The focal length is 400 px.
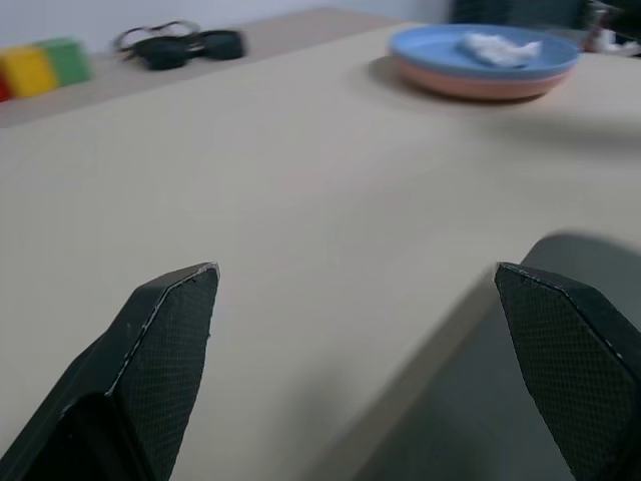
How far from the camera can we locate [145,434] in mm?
63

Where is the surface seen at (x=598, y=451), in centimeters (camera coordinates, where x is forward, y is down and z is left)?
(6.3, 3.4, -4.5)

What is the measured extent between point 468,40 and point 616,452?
1.630 ft

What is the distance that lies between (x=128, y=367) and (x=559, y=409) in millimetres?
77

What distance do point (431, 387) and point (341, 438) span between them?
1.59 inches

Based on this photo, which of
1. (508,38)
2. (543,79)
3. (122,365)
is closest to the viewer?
(122,365)

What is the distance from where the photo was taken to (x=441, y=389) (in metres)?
0.15

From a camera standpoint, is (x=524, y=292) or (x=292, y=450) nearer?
(x=524, y=292)

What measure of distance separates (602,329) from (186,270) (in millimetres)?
82

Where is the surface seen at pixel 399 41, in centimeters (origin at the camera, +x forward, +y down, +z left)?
(45.4, -23.1, -9.0)

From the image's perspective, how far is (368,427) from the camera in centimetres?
14.0

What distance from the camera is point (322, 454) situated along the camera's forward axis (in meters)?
0.13

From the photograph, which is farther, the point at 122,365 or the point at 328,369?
the point at 328,369

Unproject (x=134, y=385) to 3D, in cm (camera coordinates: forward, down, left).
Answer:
(6.1, 2.2, 2.9)

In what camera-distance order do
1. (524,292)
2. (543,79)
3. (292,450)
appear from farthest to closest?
(543,79) → (292,450) → (524,292)

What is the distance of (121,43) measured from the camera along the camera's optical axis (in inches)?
22.00

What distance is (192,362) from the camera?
8.2 cm

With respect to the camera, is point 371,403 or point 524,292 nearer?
point 524,292

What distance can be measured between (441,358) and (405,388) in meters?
0.02

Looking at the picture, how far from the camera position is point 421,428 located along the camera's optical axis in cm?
13.7

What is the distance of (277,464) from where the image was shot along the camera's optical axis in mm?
127

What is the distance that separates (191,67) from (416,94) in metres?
0.28

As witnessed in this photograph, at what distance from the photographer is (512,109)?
36.3 cm
